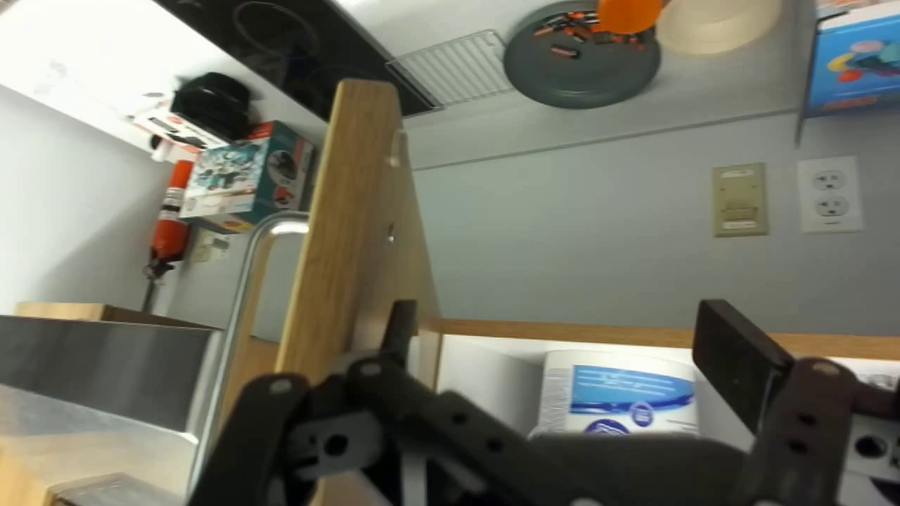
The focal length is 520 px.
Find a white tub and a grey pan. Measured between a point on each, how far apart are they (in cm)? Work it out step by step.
White tub: at (619, 393), depth ≈ 44.3 cm
Grey pan: at (583, 78), depth ≈ 89.7 cm
Offset across the image ≈ 43.5 cm
Depth offset = 89.7 − 44.3 = 45.4 cm
Straight-line distance = √(offset across the image² + depth offset²) = √(43.5² + 45.4²) = 62.9 cm
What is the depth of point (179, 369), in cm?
39.8
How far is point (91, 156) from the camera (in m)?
1.48
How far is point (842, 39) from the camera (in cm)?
53.2
